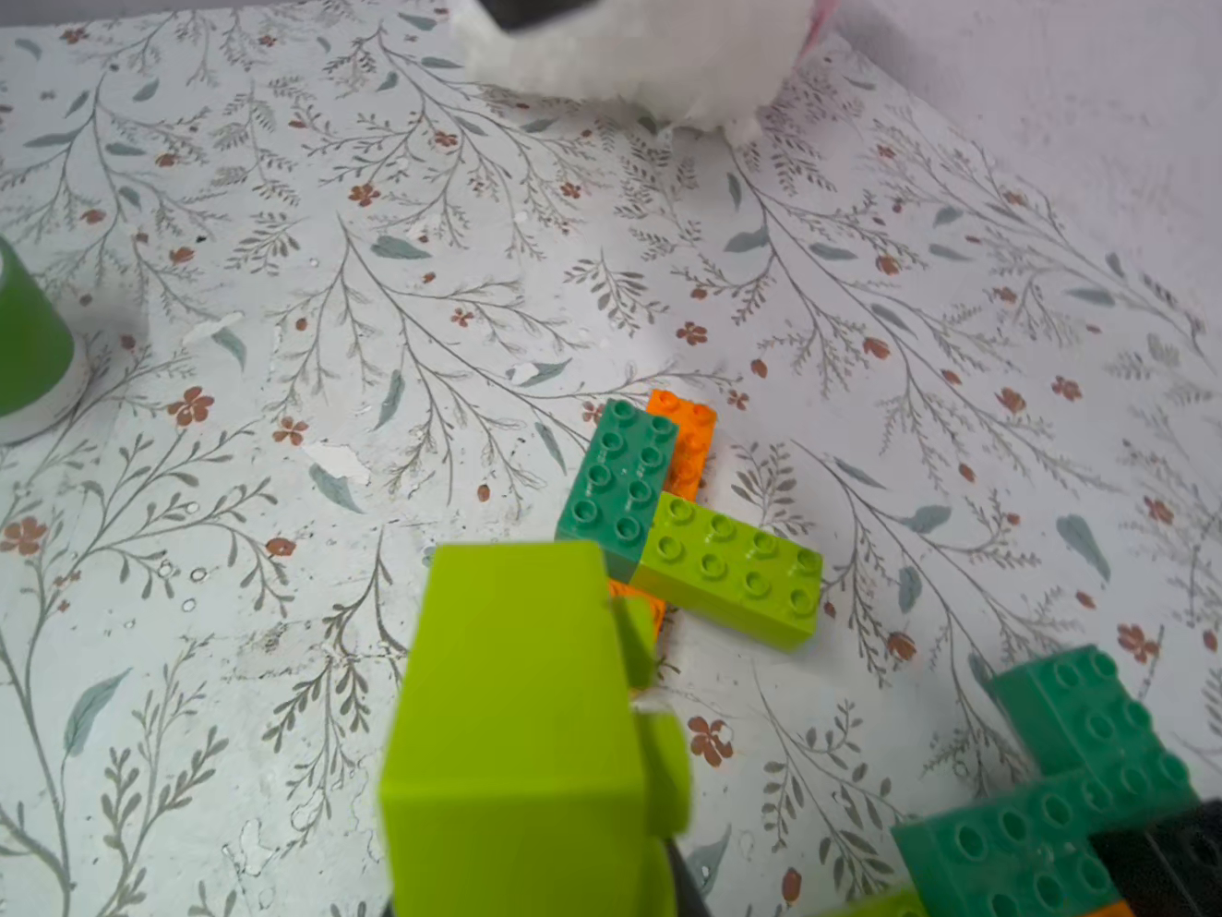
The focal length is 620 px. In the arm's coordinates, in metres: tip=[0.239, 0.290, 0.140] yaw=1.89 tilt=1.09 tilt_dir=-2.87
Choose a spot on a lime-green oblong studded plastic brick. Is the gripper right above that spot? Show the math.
Lime-green oblong studded plastic brick: at (511, 791)
Going straight down, the gripper lands at: (550, 843)
Offset right in the image ≈ -0.008 m
Offset up in the image ≈ -0.003 m
Image right, in the arm's axes = (cos(yaw), sin(yaw)) = (cos(1.89), sin(1.89)) = (-0.314, 0.949)
Image up, in the arm's axes = (-sin(yaw), cos(yaw)) = (-0.949, -0.314)
Move = offset right × image right + offset up × image up = -0.008 × (-0.314, 0.949) + (-0.003) × (-0.949, -0.314) = (0.005, -0.007) m
Target = tip + move = (0.239, 0.290) + (0.005, -0.007) = (0.244, 0.283) m
Length of the move = √(0.005² + (-0.007)²) = 0.009 m
Lined up (within 0.02 m)? 0.009 < 0.02, so yes
